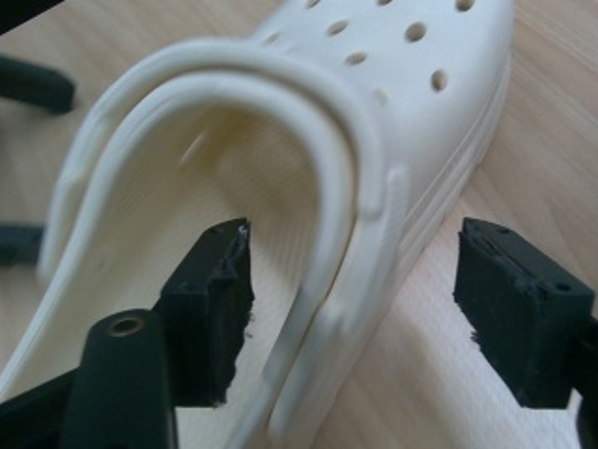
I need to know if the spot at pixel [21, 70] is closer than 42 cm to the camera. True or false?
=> true
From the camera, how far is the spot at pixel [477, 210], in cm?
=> ~16.6 cm
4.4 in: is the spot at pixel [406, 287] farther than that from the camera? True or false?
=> true
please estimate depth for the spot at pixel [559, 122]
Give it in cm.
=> ~17.3 cm
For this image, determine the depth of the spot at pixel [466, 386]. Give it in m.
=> ~0.142 m
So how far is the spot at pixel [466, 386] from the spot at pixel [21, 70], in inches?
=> ~10.1 in
